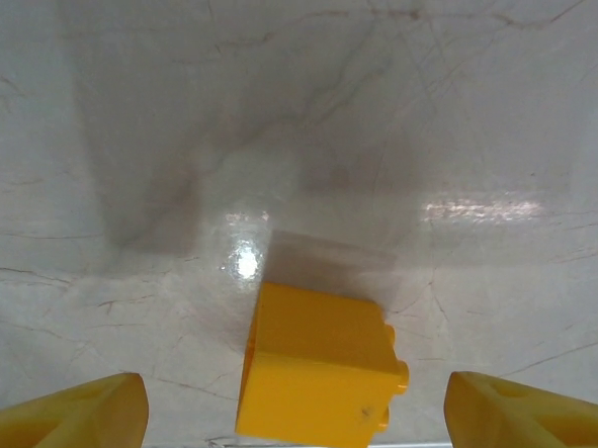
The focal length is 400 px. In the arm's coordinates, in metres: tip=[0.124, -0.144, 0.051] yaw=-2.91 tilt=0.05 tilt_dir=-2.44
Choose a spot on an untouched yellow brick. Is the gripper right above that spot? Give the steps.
Untouched yellow brick: at (317, 368)
Going straight down, the gripper lands at: (293, 371)
Error right in the picture: about 0.006 m
Error up in the picture: about 0.001 m
Picture right, in the arm's axes = (cos(yaw), sin(yaw)) = (cos(-2.91), sin(-2.91)) = (-0.973, -0.230)
Picture up, in the arm's axes = (-sin(yaw), cos(yaw)) = (0.230, -0.973)
Move = error right * picture right + error up * picture up = 0.006 * (-0.973, -0.230) + 0.001 * (0.230, -0.973) = (-0.006, -0.002) m
New position = tip + move = (0.124, -0.144) + (-0.006, -0.002) = (0.118, -0.146) m
Length of the move = sqrt((-0.006)^2 + (-0.002)^2) = 0.006 m
Lined up (within 0.02 m)? 0.006 < 0.02, so yes
